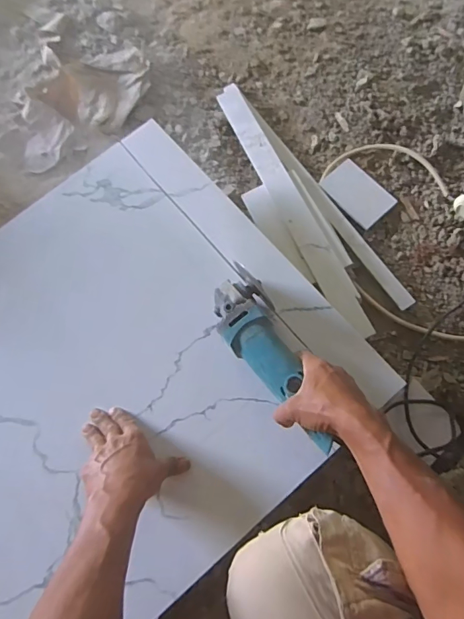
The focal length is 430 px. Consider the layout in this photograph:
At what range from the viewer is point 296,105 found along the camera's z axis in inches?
34.60

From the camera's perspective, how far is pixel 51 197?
0.752 meters

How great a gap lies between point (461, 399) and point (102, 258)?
2.011 ft

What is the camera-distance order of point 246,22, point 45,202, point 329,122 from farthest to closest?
point 246,22, point 329,122, point 45,202

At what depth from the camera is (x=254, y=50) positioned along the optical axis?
0.945 m

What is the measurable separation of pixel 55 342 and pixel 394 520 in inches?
20.85

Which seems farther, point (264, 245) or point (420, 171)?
point (420, 171)

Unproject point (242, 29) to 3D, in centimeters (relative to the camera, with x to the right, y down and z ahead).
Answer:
(3.5, -61.3, 97.6)

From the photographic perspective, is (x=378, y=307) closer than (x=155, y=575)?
No

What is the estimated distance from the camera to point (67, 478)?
619 mm

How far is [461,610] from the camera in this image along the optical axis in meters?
0.304

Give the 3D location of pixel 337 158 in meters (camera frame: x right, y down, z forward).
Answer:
(0.212, -0.290, 0.822)

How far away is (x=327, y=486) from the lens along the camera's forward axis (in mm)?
650

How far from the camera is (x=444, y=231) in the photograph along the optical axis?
2.419 feet

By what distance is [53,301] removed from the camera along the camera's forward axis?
702 millimetres

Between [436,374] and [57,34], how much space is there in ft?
3.590

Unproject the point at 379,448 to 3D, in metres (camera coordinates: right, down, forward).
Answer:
(0.149, 0.137, 0.405)

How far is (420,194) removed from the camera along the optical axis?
30.43 inches

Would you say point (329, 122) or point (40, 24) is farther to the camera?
point (40, 24)

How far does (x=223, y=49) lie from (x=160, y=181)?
44.2 cm

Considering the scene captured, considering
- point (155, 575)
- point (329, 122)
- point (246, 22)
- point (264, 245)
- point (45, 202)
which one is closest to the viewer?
point (155, 575)

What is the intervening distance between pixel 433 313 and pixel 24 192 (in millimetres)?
810

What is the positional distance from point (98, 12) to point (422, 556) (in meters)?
1.225
